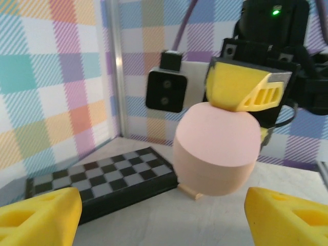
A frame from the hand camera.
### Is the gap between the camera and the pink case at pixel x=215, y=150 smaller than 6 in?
Yes.

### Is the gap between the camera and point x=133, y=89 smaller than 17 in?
No.

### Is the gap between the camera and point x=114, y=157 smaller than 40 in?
Yes.

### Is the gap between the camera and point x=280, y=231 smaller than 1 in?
No.

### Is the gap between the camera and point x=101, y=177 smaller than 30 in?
Yes.

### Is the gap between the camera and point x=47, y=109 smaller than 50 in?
Yes.

